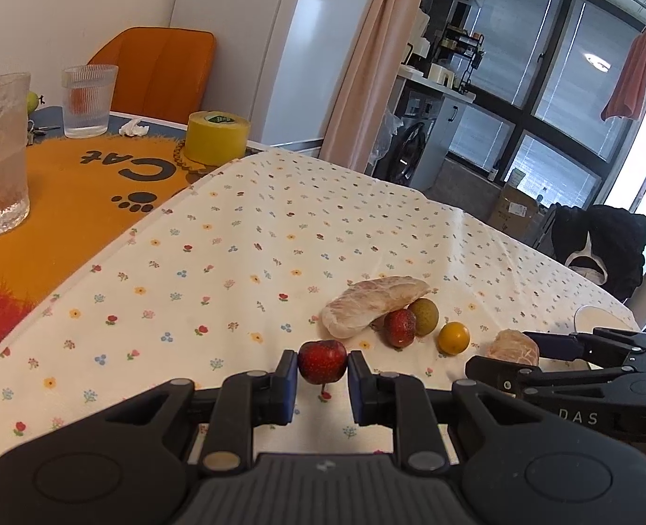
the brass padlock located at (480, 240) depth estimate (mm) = No brass padlock in view.
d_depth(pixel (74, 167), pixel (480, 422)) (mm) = 246
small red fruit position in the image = (322, 359)
